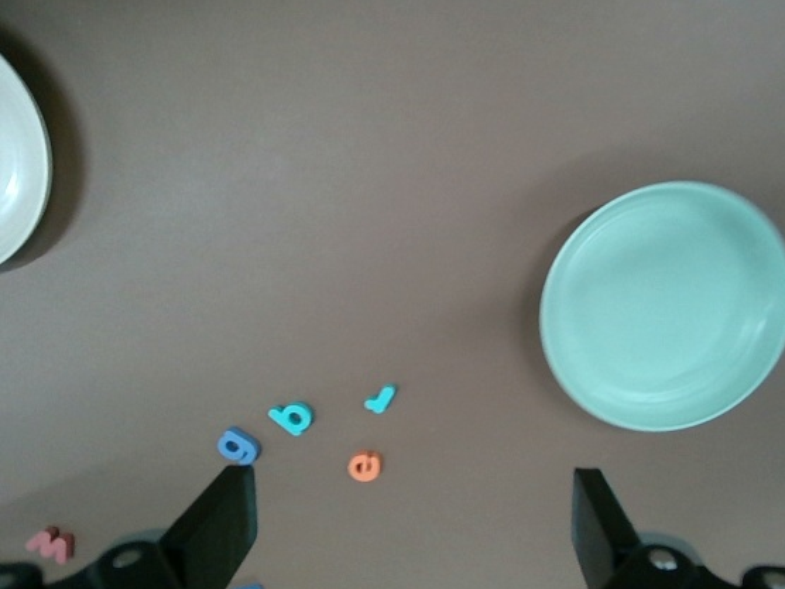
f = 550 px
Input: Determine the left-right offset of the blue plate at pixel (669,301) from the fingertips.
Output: 18.7 centimeters right
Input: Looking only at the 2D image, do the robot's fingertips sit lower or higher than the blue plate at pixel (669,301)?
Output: lower
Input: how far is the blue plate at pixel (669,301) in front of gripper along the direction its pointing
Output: about 27.9 centimeters
